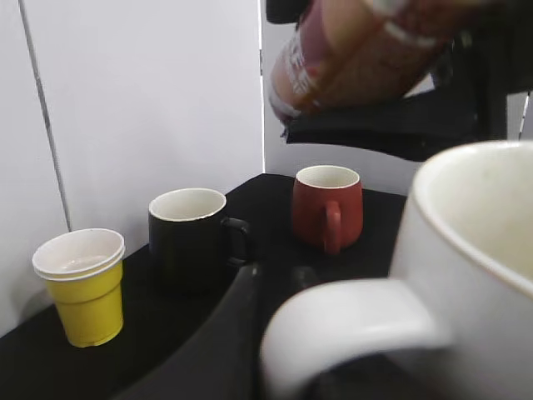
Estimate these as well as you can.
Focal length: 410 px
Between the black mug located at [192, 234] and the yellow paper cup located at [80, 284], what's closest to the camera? The yellow paper cup sits closer.
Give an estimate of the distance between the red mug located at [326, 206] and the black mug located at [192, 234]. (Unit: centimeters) Approximately 15.5 centimeters.
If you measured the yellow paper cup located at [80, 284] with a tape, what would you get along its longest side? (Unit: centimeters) It comes to about 10.1 centimeters.
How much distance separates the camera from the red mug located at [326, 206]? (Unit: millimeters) Maybe 461 millimeters.
